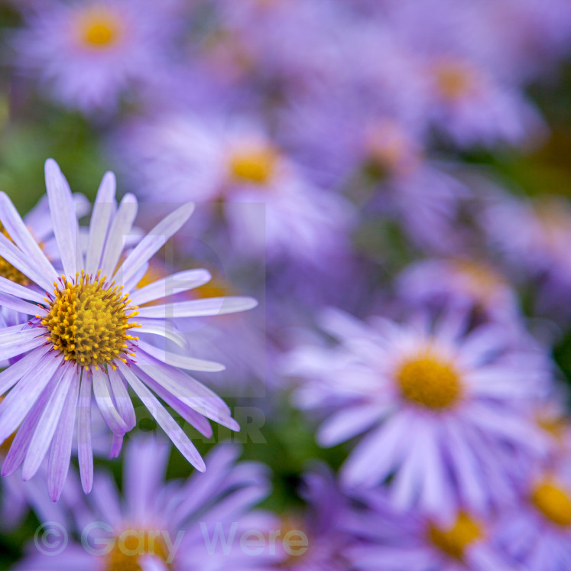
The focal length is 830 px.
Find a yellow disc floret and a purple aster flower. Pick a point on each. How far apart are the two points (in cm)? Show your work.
Yellow disc floret: pixel (90, 321), depth: about 10.3 cm
Purple aster flower: pixel (78, 334), depth: about 10.3 cm
Gap across the image: about 0.2 cm
Depth gap = 10.3 - 10.3 = 0.0 cm
Straight-line distance = sqrt(gap across the image^2 + depth gap^2) = sqrt(0.2^2 + 0.0^2) = 0.2 cm
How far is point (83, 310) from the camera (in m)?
0.104
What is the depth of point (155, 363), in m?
0.104
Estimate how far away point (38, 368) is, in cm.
10.0
